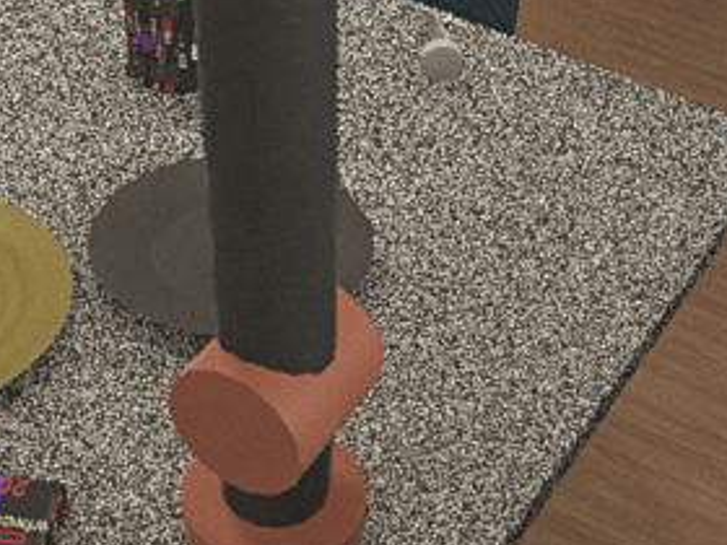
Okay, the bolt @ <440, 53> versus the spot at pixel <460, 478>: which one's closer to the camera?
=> the spot at pixel <460, 478>
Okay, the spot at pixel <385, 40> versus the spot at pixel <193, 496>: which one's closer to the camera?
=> the spot at pixel <193, 496>
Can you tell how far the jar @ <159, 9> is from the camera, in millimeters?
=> 1108 millimeters
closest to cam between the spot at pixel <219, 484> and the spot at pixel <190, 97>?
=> the spot at pixel <219, 484>
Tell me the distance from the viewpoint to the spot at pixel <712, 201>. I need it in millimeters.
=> 1100 millimeters
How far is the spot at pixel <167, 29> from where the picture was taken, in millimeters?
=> 1120 millimeters
